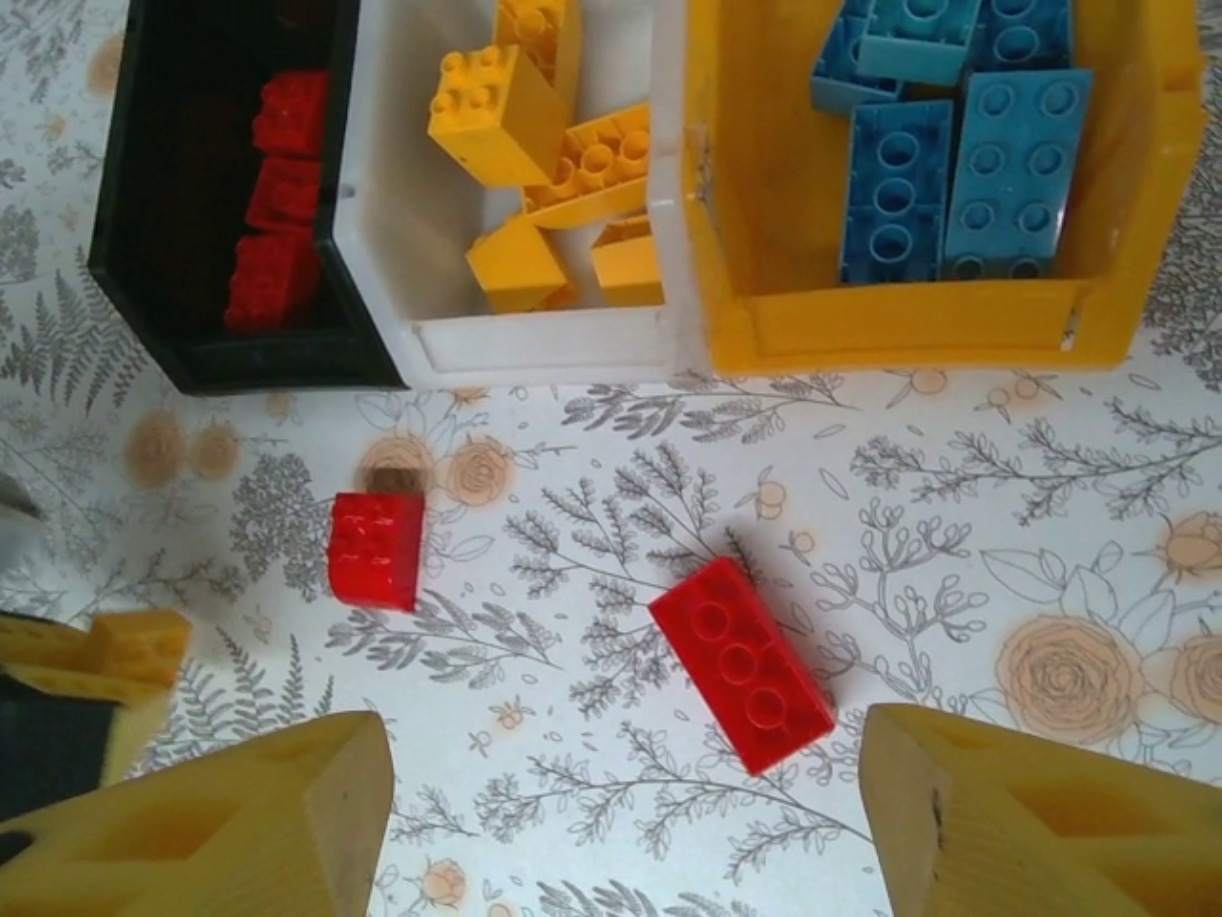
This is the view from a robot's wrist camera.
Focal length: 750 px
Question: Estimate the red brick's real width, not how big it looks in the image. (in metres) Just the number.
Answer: 0.033

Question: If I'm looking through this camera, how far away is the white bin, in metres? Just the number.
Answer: 0.265

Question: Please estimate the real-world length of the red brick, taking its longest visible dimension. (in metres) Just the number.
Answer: 0.064

